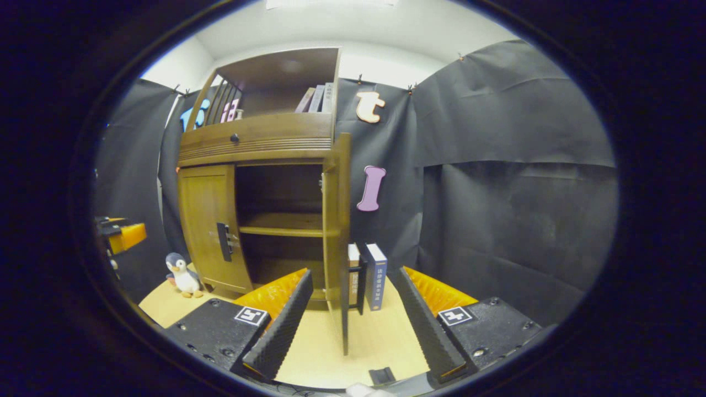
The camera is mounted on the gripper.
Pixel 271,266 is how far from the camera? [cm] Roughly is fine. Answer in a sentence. From the lens, pixel 271,266 is about 73 centimetres away.
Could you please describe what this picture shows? A fisheye view shows two black and orange gripper fingers in front of a brown wooden cabinet, with a penguin plush toy, some books and hanging letter shapes around it.
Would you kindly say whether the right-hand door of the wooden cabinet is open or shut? It is open
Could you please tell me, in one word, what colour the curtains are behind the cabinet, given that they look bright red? Black
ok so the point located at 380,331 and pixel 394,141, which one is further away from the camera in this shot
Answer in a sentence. Looking at the point located at 380,331 and pixel 394,141, the one further back is pixel 394,141.
